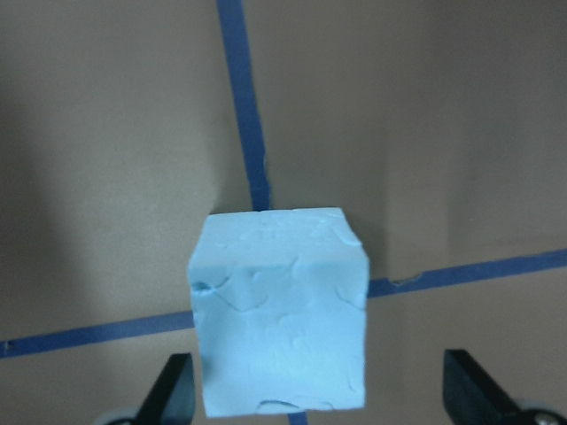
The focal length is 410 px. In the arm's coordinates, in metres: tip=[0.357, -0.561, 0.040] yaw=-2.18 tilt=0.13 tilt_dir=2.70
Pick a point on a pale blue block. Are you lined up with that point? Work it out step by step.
Pale blue block: at (278, 278)
Spot straight below the gripper: (315, 360)
Error right in the image ≈ -0.013 m
Error up in the image ≈ 0.042 m
Image right, in the arm's axes = (cos(yaw), sin(yaw)) = (cos(-2.18), sin(-2.18)) = (-0.572, -0.820)
Image up, in the arm's axes = (-sin(yaw), cos(yaw)) = (0.820, -0.572)
Move = error right × image right + error up × image up = -0.013 × (-0.572, -0.820) + 0.042 × (0.820, -0.572) = (0.042, -0.013) m
Goal = tip + move = (0.357, -0.561) + (0.042, -0.013) = (0.399, -0.574) m
Length of the move = √(0.042² + (-0.013)²) = 0.044 m
Lined up (within 0.02 m)? 0.044 ≥ 0.02, so no
